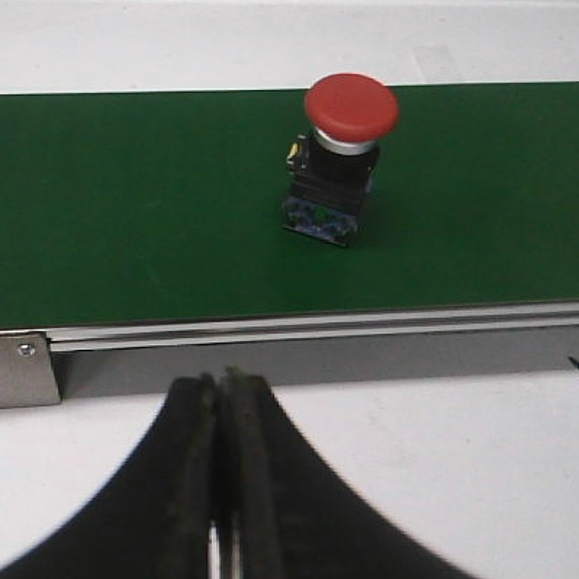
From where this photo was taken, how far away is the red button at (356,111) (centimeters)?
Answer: about 29.5 cm
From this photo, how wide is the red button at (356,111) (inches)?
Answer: about 1.5 in
